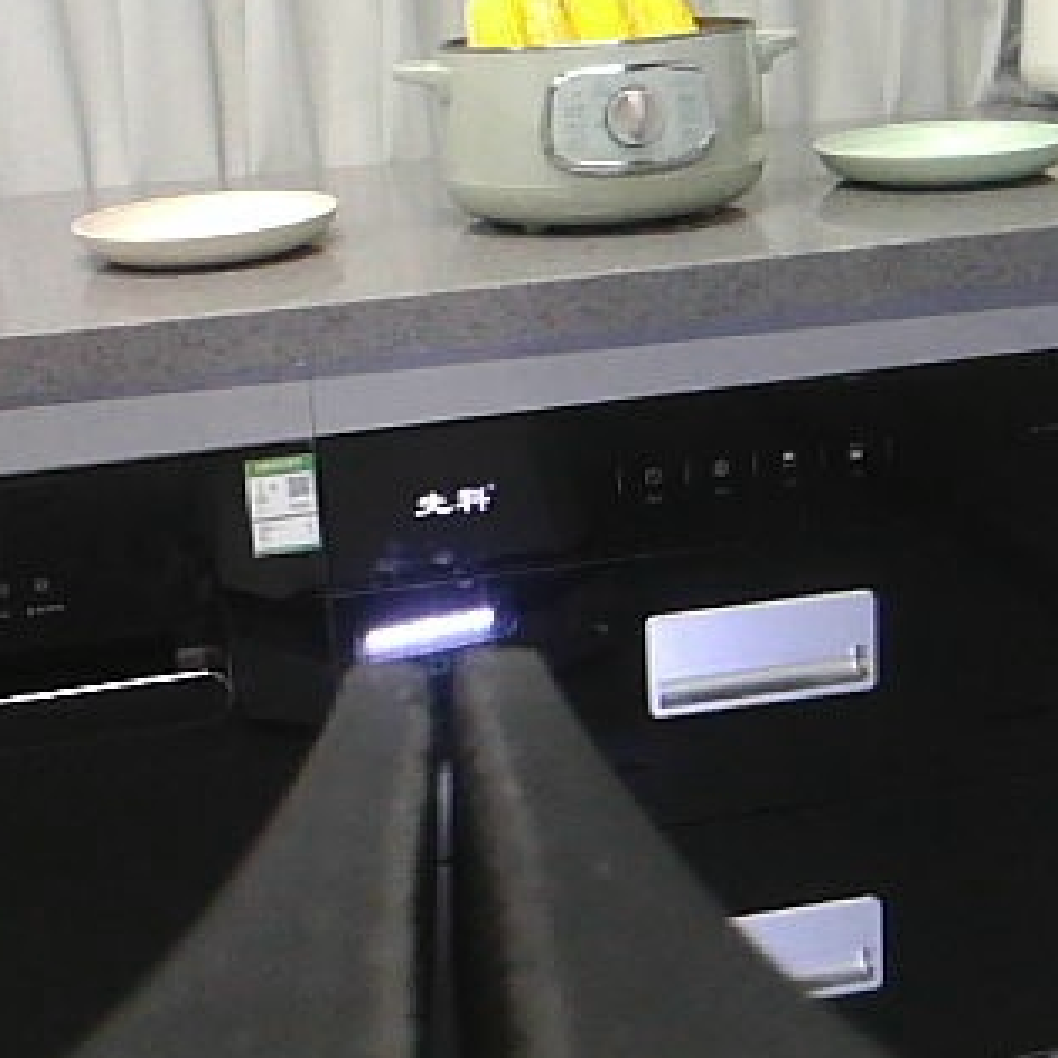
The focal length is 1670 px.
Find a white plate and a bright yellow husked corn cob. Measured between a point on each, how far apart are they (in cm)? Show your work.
White plate: at (156, 236), depth ~ 127.0 cm
Bright yellow husked corn cob: at (656, 5), depth ~ 129.9 cm
Offset across the image ~ 42.5 cm
Depth offset = 129.9 - 127.0 = 2.9 cm
Total distance = sqrt(offset across the image**2 + depth offset**2) = sqrt(42.5**2 + 2.9**2) = 42.6 cm
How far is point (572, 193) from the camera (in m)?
1.21
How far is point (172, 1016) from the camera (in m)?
0.08
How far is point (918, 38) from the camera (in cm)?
176.8
